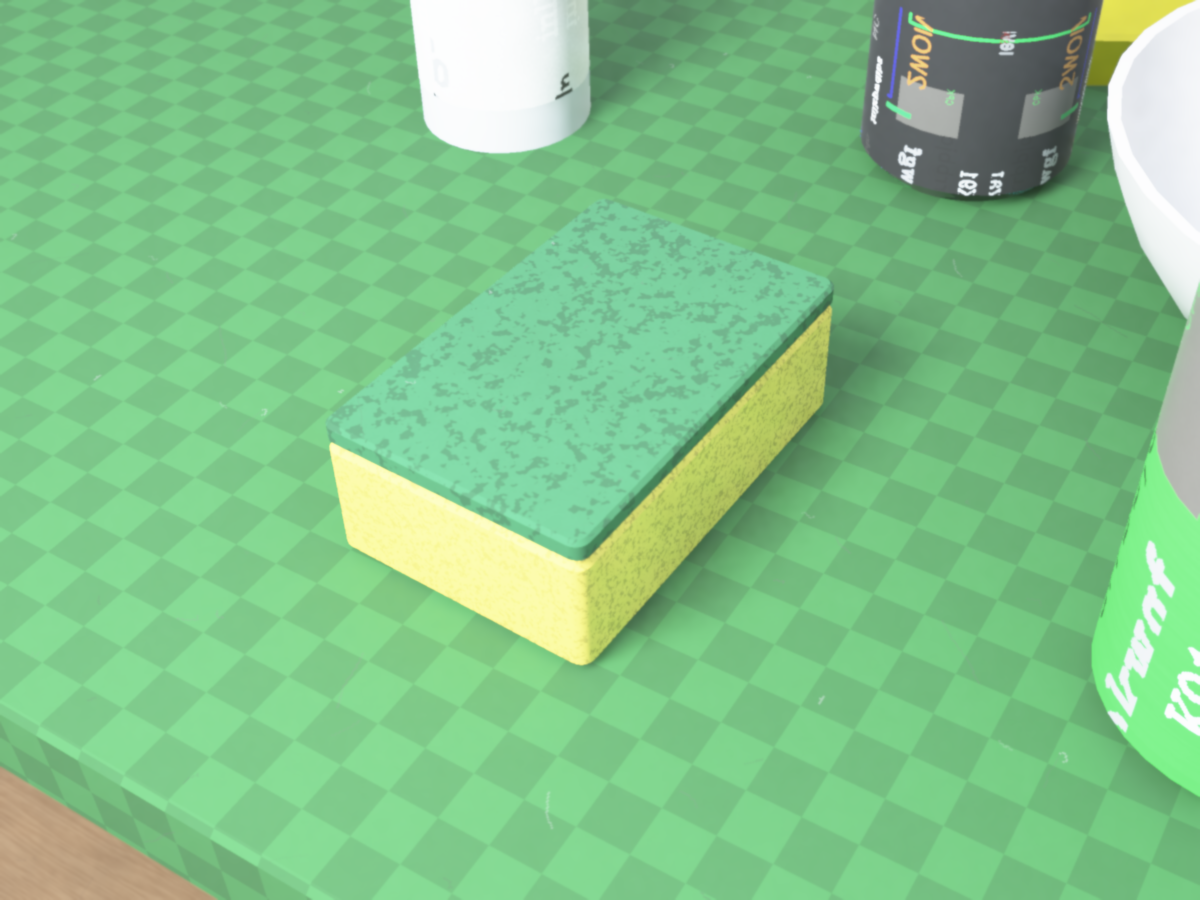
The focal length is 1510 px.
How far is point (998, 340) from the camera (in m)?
0.406
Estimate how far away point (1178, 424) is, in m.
0.262
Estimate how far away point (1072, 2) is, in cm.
41.1
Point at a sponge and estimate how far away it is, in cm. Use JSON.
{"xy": [583, 423], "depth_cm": 32.6}
